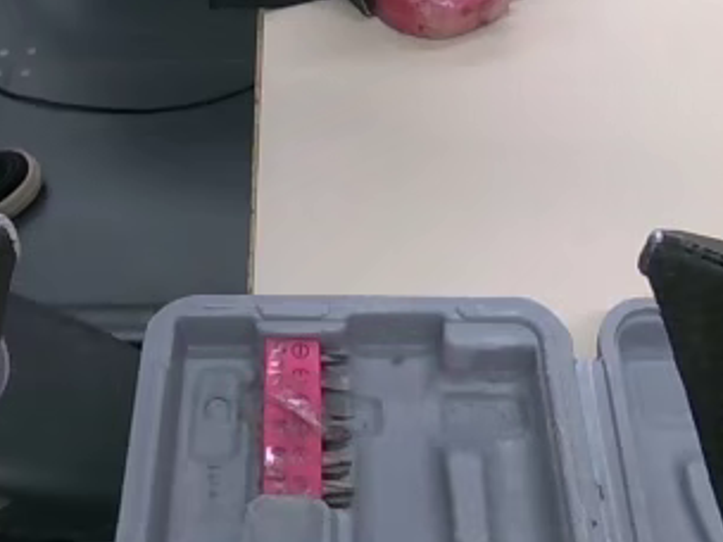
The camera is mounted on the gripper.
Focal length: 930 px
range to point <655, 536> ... 24 cm
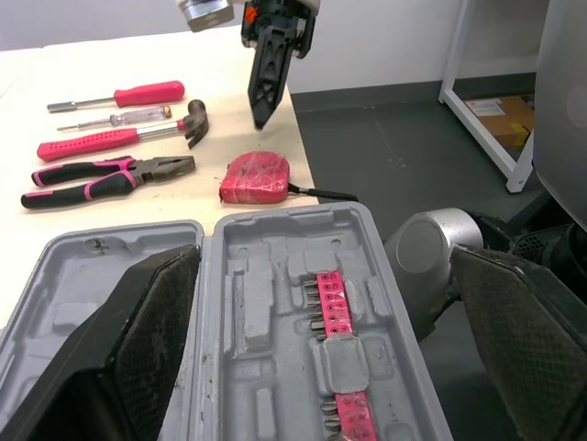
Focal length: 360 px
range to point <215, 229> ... 27 cm
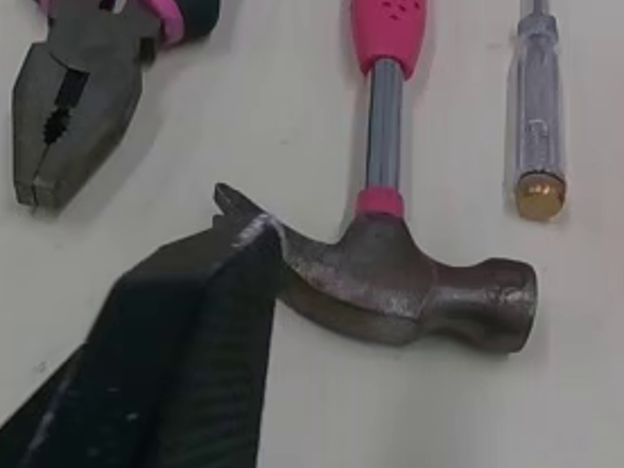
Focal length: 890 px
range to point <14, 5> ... 24 cm
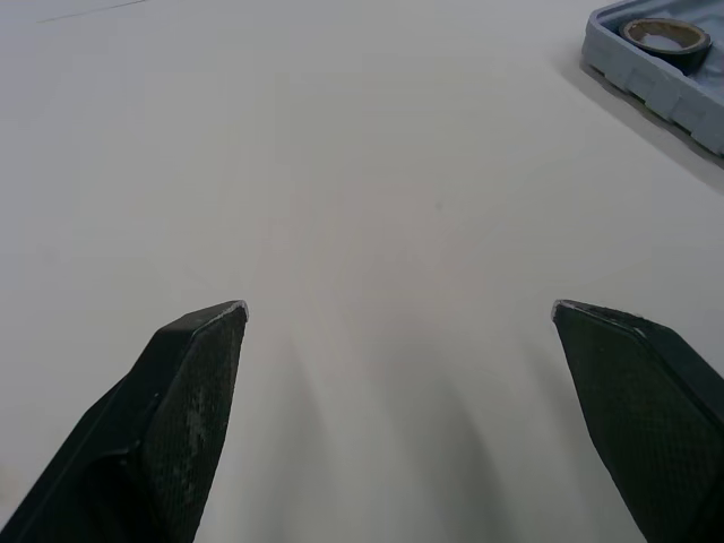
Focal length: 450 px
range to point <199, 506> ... 7 cm
